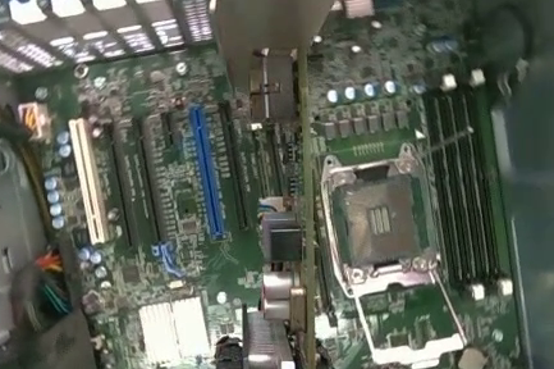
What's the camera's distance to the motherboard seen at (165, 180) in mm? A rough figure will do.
Looks like 358 mm.
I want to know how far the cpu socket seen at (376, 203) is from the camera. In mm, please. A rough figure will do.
I'd say 359 mm.
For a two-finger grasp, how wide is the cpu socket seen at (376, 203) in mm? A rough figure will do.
Best guess: 77 mm.
